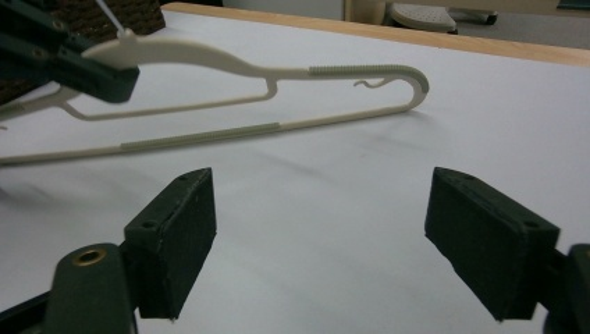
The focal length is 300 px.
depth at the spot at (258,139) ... 278 mm.
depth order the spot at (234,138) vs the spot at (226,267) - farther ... The spot at (234,138).
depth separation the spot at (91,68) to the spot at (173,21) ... 354 mm.
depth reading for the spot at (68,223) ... 228 mm.
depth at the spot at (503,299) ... 69 mm.
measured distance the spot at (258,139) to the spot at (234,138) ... 23 mm.
